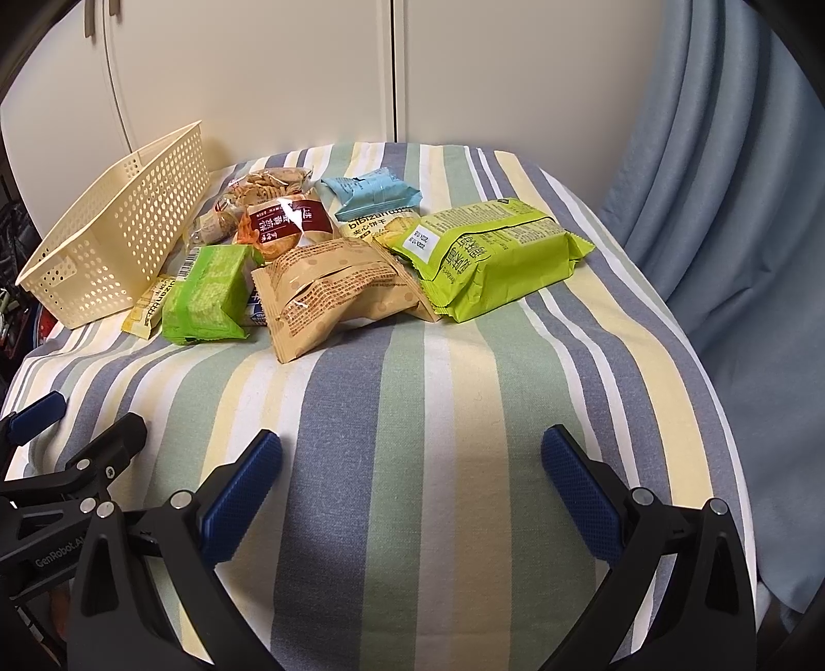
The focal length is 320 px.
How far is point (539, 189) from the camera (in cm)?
33.0
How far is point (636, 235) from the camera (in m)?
0.359
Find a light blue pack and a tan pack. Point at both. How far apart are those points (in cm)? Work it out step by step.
Light blue pack: at (376, 192), depth ≈ 25.5 cm
Tan pack: at (325, 285), depth ≈ 16.2 cm
Offset in the image plane ≈ 10.1 cm
Depth offset = 25.5 - 16.2 = 9.3 cm
Total distance = √(offset in the image plane² + depth offset²) = √(10.1² + 9.3²) = 13.7 cm
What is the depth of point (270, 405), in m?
0.123
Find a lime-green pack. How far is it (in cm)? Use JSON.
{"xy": [479, 257], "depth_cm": 17.8}
